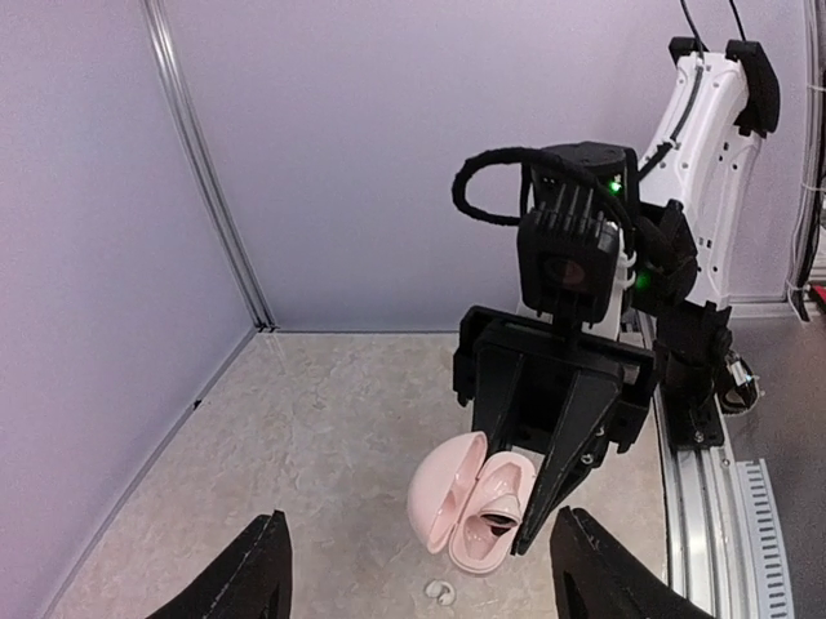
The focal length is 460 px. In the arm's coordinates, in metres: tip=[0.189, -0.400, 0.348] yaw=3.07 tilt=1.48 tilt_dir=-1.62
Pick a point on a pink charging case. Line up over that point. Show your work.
Pink charging case: pixel (466, 499)
Going straight down, the gripper lands: below the picture
Gap right in the picture ~ 0.007 m
Gap up in the picture ~ 0.042 m
Picture right, in the arm's axes = (cos(yaw), sin(yaw)) = (cos(3.07), sin(3.07)) = (-0.997, 0.072)
Picture up, in the arm's axes = (-sin(yaw), cos(yaw)) = (-0.072, -0.997)
Move = gap right * picture right + gap up * picture up = 0.007 * (-0.997, 0.072) + 0.042 * (-0.072, -0.997) = (-0.010, -0.041) m
New position = tip + move = (0.189, -0.400) + (-0.010, -0.041) = (0.179, -0.441) m
Length of the move = sqrt((-0.010)**2 + (-0.041)**2) = 0.042 m
Lined up before moving (within 0.02 m)? 0.042 >= 0.02, so no
